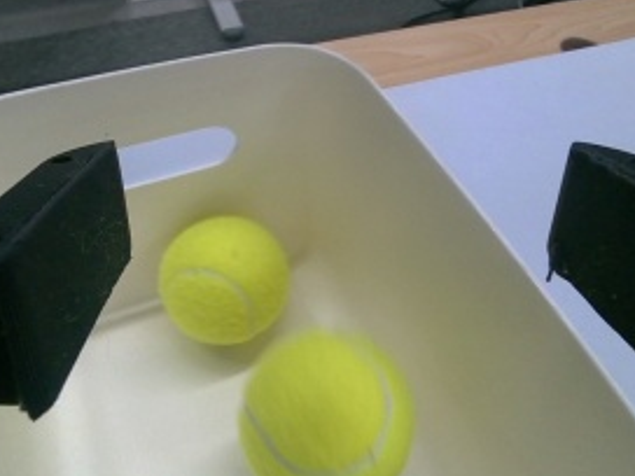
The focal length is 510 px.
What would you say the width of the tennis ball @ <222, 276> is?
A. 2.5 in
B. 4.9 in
A. 2.5 in
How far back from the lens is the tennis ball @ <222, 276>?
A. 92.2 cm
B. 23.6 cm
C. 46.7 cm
B. 23.6 cm
